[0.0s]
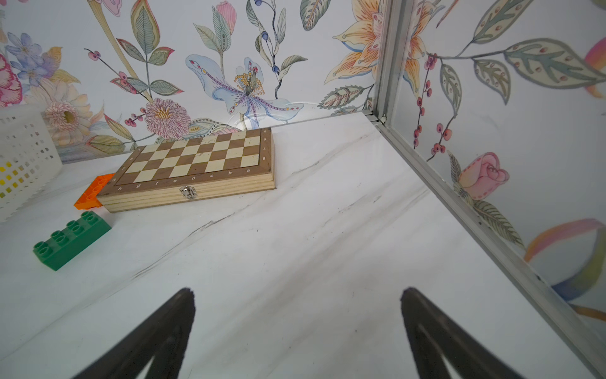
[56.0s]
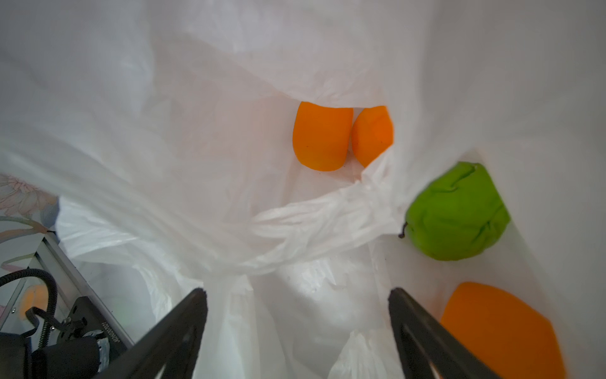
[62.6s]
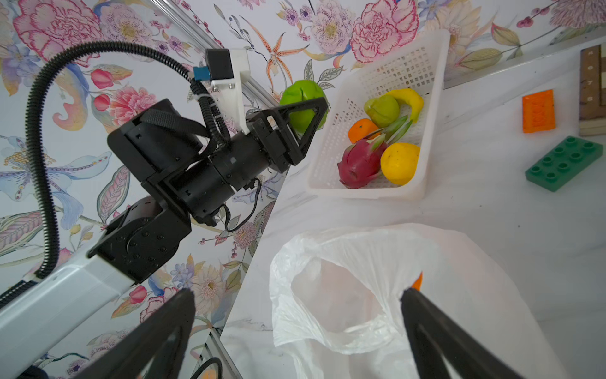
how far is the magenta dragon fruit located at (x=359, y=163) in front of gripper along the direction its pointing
about 34.2 cm
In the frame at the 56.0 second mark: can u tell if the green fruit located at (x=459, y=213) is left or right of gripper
right
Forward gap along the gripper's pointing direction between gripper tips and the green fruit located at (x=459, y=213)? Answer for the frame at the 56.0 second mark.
about 4.9 cm
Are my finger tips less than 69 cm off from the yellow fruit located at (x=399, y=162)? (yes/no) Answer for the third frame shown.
yes
